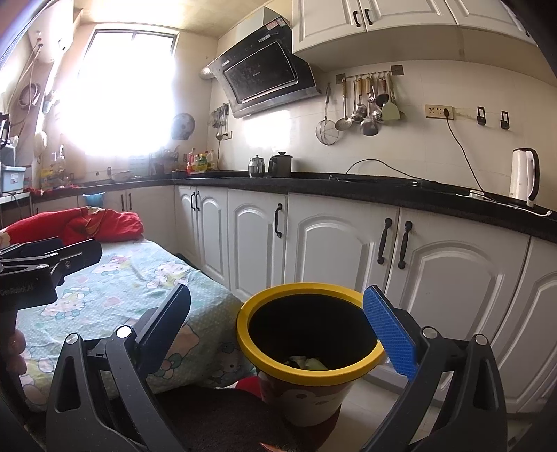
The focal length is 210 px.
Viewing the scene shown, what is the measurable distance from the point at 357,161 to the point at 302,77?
639 mm

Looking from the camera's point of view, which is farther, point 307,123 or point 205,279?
point 307,123

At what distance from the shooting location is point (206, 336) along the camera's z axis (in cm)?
27.4

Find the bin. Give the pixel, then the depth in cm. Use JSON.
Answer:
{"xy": [310, 330], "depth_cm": 46.8}

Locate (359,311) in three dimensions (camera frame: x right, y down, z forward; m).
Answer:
(0.171, 0.172, 0.399)

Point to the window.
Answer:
[118, 94]

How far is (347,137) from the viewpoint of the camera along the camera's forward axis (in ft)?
3.619

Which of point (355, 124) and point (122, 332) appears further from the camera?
point (355, 124)

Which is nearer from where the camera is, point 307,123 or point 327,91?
point 327,91

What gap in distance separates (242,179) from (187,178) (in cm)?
64.9

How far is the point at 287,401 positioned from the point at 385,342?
1.053ft

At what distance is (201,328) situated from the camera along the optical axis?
0.268m

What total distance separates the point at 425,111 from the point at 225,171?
1265 mm

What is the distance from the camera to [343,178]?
1131 mm

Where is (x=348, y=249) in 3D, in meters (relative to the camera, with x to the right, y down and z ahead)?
(0.214, 0.062, 0.610)

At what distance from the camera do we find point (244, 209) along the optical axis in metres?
0.950

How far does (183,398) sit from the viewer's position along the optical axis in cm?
19.7

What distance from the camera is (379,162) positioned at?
0.997 meters

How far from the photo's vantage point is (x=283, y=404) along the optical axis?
0.290 metres
